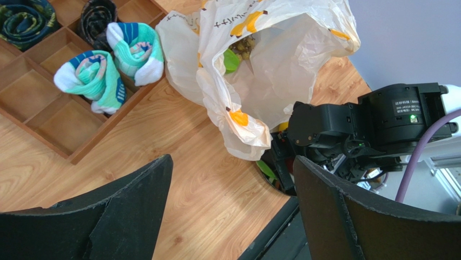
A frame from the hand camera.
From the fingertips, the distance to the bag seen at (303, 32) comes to 0.383 meters.
